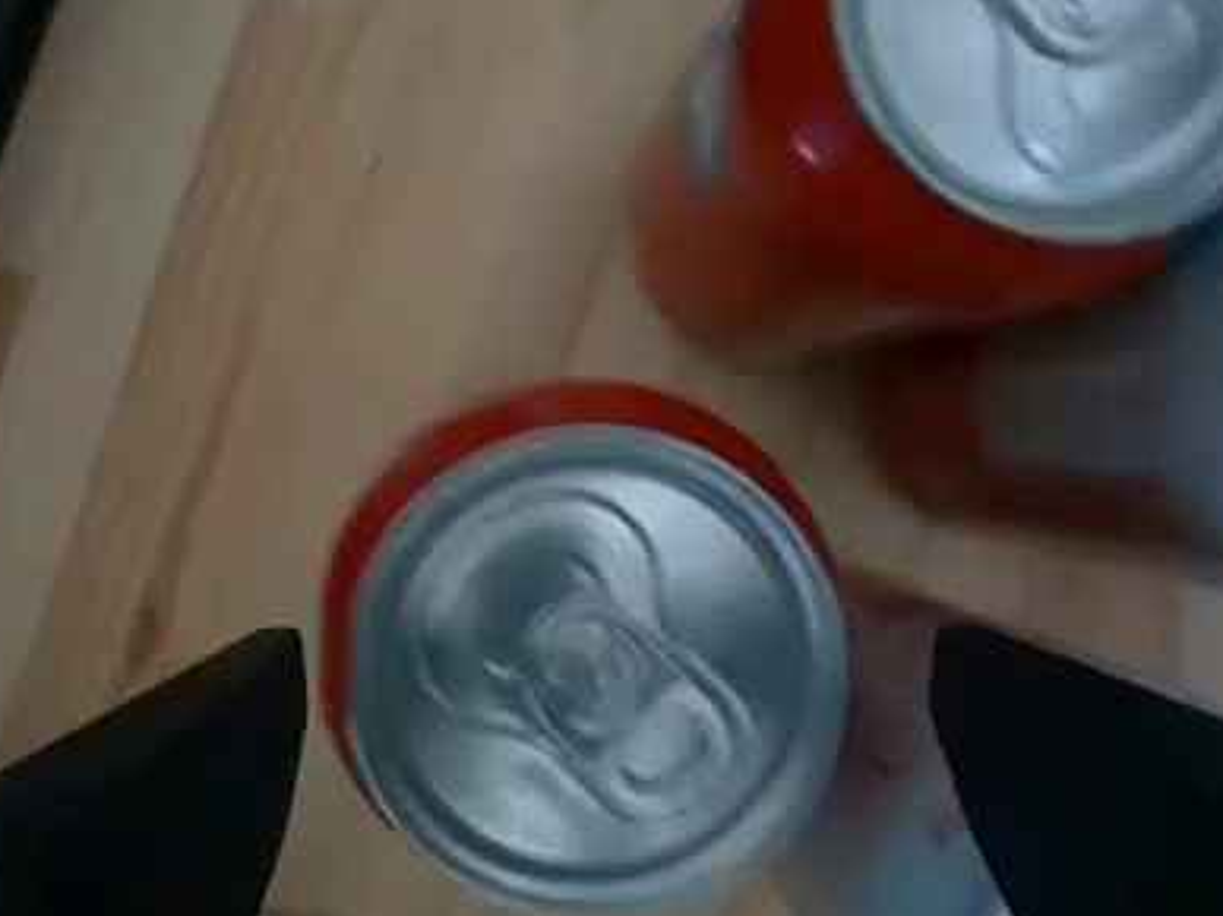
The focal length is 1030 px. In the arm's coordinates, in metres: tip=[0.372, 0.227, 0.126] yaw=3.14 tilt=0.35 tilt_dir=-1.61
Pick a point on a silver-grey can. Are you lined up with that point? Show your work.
Silver-grey can: at (583, 680)
Going straight down, the gripper lands at: (610, 676)
Gap right in the picture ≈ -0.003 m
Gap up in the picture ≈ 0.000 m
Picture right, in the arm's axes = (cos(yaw), sin(yaw)) = (cos(3.14), sin(3.14)) = (-1.000, 0.002)
Picture up, in the arm's axes = (-sin(yaw), cos(yaw)) = (-0.002, -1.000)
Move = gap right × picture right + gap up × picture up = -0.003 × (-1.000, 0.002) + 0.000 × (-0.002, -1.000) = (0.003, 0.000) m
Target = tip + move = (0.372, 0.227) + (0.003, 0.000) = (0.375, 0.227) m
Length of the move = √(0.003² + 0.000²) = 0.003 m
Lined up (within 0.02 m)? 0.003 < 0.02, so yes
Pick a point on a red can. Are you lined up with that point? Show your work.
Red can: at (974, 105)
Going straight down, the gripper lands at: (610, 676)
Gap right in the picture ≈ 0.039 m
Gap up in the picture ≈ 0.061 m
Picture right, in the arm's axes = (cos(yaw), sin(yaw)) = (cos(3.14), sin(3.14)) = (-1.000, 0.002)
Picture up, in the arm's axes = (-sin(yaw), cos(yaw)) = (-0.002, -1.000)
Move = gap right × picture right + gap up × picture up = 0.039 × (-1.000, 0.002) + 0.061 × (-0.002, -1.000) = (-0.039, -0.061) m
Target = tip + move = (0.372, 0.227) + (-0.039, -0.061) = (0.333, 0.166) m
Length of the move = √((-0.039)² + (-0.061)²) = 0.072 m
Lined up (within 0.02 m)? 0.072 ≥ 0.02, so no
